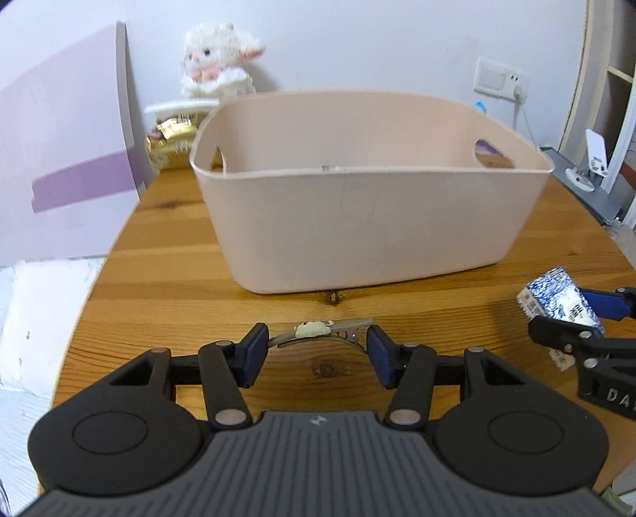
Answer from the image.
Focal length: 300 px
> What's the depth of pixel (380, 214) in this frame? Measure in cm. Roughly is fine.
Its depth is about 18 cm.
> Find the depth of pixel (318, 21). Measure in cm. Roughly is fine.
It's about 45 cm away.
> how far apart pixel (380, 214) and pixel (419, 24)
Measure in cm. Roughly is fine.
Just about 58 cm.
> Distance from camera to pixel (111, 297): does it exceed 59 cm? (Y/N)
N.
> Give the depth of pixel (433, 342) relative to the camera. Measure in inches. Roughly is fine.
Around 8 in.
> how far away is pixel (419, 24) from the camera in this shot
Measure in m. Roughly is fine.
Roughly 0.46 m from the viewpoint.
